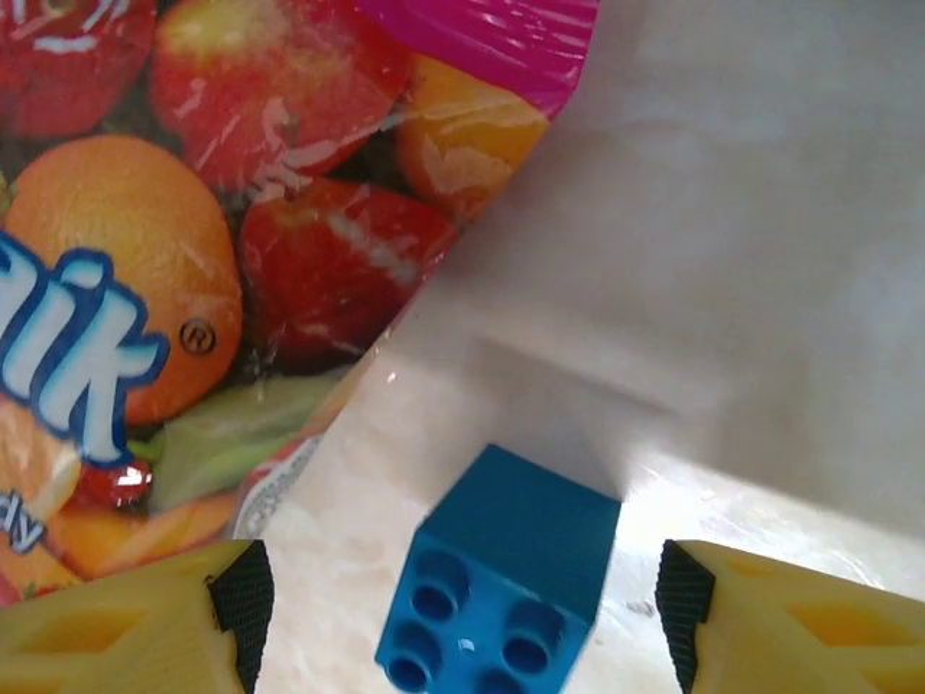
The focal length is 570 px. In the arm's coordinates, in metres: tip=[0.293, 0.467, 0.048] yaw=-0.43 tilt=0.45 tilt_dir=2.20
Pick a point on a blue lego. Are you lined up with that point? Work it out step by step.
Blue lego: at (497, 586)
Going straight down, the gripper lands at: (466, 568)
Offset right in the picture ≈ 0.007 m
Offset up in the picture ≈ 0.000 m
Picture right, in the arm's axes = (cos(yaw), sin(yaw)) = (cos(-0.43), sin(-0.43)) = (0.909, -0.417)
Picture up, in the arm's axes = (-sin(yaw), cos(yaw)) = (0.417, 0.909)
Move = offset right * picture right + offset up * picture up = 0.007 * (0.909, -0.417) + 0.000 * (0.417, 0.909) = (0.006, -0.003) m
Target = tip + move = (0.293, 0.467) + (0.006, -0.003) = (0.299, 0.464) m
Distance to move = sqrt(0.006^2 + (-0.003)^2) = 0.007 m
Lined up (within 0.02 m)? 0.007 < 0.02, so yes
